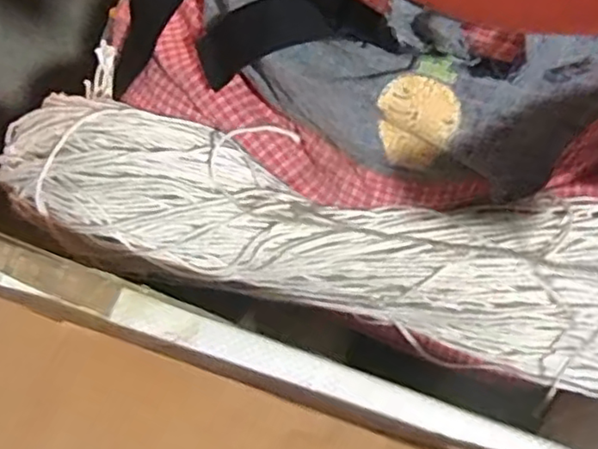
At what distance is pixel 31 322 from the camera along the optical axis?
308 mm

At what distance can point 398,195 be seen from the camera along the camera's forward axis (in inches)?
14.52

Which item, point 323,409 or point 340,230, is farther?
point 340,230

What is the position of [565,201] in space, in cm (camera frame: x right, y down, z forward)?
(16.4, -1.4, 37.7)

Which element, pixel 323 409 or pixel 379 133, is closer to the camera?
pixel 323 409

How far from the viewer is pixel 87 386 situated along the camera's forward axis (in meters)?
0.299

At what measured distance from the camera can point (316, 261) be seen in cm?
39.2

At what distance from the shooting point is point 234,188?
39.7 centimetres

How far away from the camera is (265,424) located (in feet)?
0.958

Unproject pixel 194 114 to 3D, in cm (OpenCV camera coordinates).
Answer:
(-7.0, -7.3, 42.2)

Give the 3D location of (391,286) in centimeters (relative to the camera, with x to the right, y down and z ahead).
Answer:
(5.9, 3.9, 38.9)

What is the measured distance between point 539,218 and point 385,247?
0.312ft

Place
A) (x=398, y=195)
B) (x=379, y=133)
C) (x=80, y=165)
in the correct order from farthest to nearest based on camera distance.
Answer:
(x=80, y=165) > (x=398, y=195) > (x=379, y=133)

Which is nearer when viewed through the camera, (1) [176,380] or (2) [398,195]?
(1) [176,380]

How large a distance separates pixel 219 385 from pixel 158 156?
16.1cm

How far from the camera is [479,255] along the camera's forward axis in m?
0.371

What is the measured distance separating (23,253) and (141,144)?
106mm

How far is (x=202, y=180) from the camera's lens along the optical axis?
1.301 feet

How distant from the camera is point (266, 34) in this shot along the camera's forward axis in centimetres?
33.3

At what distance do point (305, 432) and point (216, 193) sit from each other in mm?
165

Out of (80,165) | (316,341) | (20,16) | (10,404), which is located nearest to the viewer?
(10,404)

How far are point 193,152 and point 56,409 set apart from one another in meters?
0.174

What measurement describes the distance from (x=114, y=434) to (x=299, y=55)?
0.678 ft
